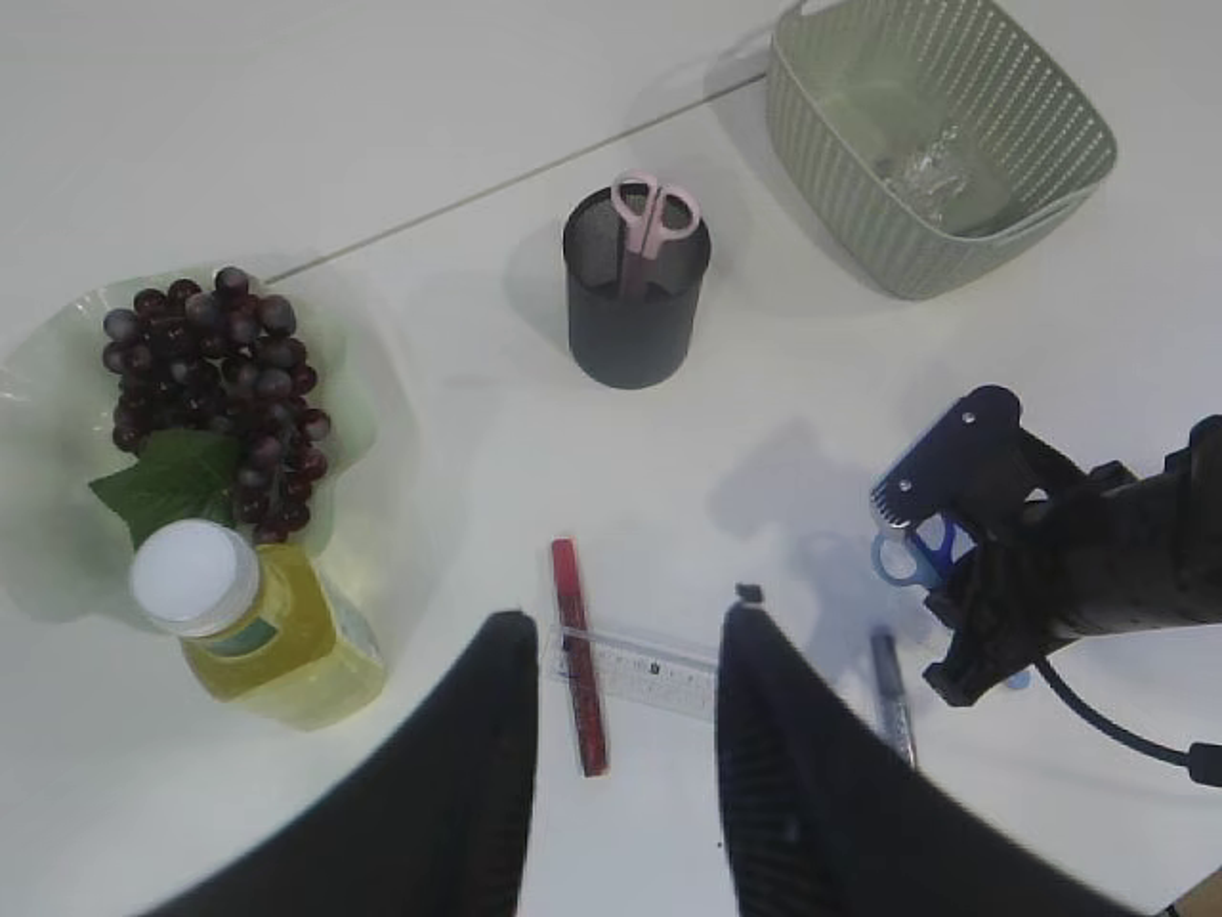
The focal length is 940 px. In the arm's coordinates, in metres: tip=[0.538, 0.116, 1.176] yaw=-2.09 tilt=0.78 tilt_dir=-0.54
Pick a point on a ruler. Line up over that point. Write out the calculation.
Ruler: pixel (642, 673)
Where the gripper would land: (593, 804)
Gap right in the image ≈ 0.026 m
Gap up in the image ≈ 0.067 m
Image right, in the arm's axes = (cos(yaw), sin(yaw)) = (cos(-2.09), sin(-2.09)) = (-0.496, -0.868)
Image up, in the arm's axes = (-sin(yaw), cos(yaw)) = (0.868, -0.496)
Move = gap right × image right + gap up × image up = 0.026 × (-0.496, -0.868) + 0.067 × (0.868, -0.496) = (0.045, -0.056) m
Goal = tip + move = (0.538, 0.116) + (0.045, -0.056) = (0.583, 0.060) m
Distance to move = √(0.045² + (-0.056)²) = 0.072 m
Lined up already (within 0.02 m)? 0.072 ≥ 0.02, so no
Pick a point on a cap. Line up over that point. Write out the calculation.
Cap: pixel (193, 577)
Where the gripper would land: (593, 804)
Gap right in the image ≈ -0.147 m
Gap up in the image ≈ 0.066 m
Image right, in the arm's axes = (cos(yaw), sin(yaw)) = (cos(-2.09), sin(-2.09)) = (-0.496, -0.868)
Image up, in the arm's axes = (-sin(yaw), cos(yaw)) = (0.868, -0.496)
Move = gap right × image right + gap up × image up = -0.147 × (-0.496, -0.868) + 0.066 × (0.868, -0.496) = (0.130, 0.095) m
Goal = tip + move = (0.538, 0.116) + (0.130, 0.095) = (0.668, 0.211) m
Distance to move = √(0.130² + 0.095²) = 0.161 m
Lined up already (within 0.02 m)? 0.161 ≥ 0.02, so no
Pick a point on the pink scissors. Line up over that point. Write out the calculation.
Pink scissors: pixel (652, 234)
Where the gripper would land: (593, 804)
Gap right in the image ≈ 0.026 m
Gap up in the image ≈ 0.303 m
Image right, in the arm's axes = (cos(yaw), sin(yaw)) = (cos(-2.09), sin(-2.09)) = (-0.496, -0.868)
Image up, in the arm's axes = (-sin(yaw), cos(yaw)) = (0.868, -0.496)
Move = gap right × image right + gap up × image up = 0.026 × (-0.496, -0.868) + 0.303 × (0.868, -0.496) = (0.250, -0.173) m
Goal = tip + move = (0.538, 0.116) + (0.250, -0.173) = (0.788, -0.057) m
Distance to move = √(0.250² + (-0.173)²) = 0.304 m
Lined up already (within 0.02 m)? 0.304 ≥ 0.02, so no
